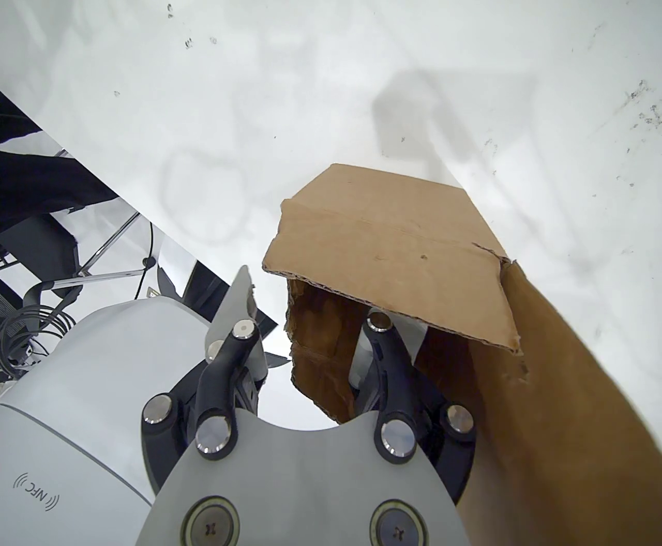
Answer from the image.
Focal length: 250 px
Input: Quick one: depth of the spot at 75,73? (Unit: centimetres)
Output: 17.0 cm
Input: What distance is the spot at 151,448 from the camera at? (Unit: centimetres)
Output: 6.0 cm
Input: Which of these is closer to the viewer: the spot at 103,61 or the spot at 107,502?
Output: the spot at 103,61
